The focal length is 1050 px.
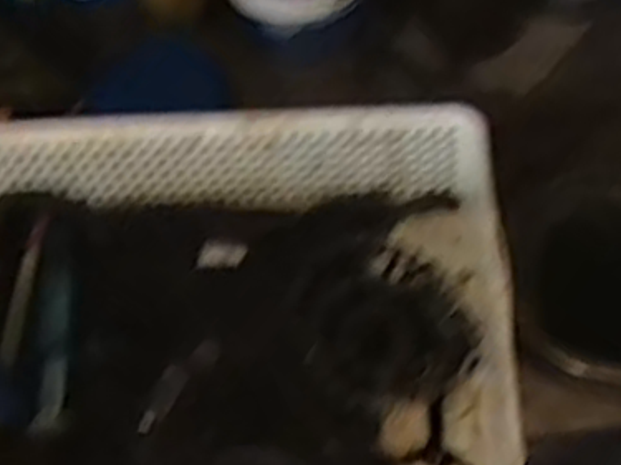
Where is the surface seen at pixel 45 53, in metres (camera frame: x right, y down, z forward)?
(-0.187, -0.127, 0.753)

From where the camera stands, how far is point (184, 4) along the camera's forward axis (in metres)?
0.723

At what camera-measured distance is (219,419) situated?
60.1cm

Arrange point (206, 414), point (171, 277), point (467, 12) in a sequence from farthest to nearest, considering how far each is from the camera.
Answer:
1. point (467, 12)
2. point (171, 277)
3. point (206, 414)

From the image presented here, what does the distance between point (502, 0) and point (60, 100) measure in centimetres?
31.9

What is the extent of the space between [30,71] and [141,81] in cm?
7.7

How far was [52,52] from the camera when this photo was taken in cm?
75.4

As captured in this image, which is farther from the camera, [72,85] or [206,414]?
[72,85]

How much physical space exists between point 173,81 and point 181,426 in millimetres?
268

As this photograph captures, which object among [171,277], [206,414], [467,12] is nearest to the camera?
[206,414]

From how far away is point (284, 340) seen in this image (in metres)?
0.625

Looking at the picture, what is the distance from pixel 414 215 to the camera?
680 mm

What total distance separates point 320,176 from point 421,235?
0.075 m

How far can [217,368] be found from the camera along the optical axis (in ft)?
2.030

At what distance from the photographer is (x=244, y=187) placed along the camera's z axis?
2.226ft

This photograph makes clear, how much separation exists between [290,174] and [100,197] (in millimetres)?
126

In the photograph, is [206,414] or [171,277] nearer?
[206,414]

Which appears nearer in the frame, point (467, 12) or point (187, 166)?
point (187, 166)

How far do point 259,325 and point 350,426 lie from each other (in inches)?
3.45

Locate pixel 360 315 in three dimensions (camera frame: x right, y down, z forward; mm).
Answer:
(30, 49, 625)

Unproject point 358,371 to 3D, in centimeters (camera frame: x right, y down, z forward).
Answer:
(2.8, 8.0, 60.4)

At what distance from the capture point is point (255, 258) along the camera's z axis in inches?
26.28

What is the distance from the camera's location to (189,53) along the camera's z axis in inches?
29.38
